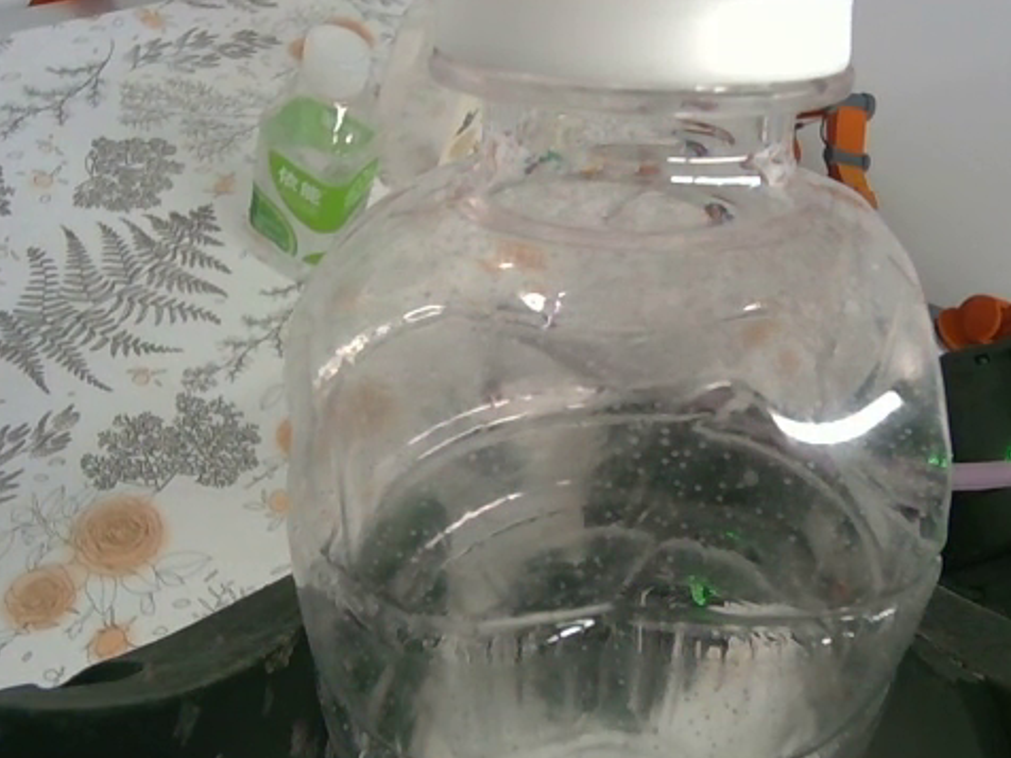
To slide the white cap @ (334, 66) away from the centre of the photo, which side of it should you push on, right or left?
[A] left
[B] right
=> B
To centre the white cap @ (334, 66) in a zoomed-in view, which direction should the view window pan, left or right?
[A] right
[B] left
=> B
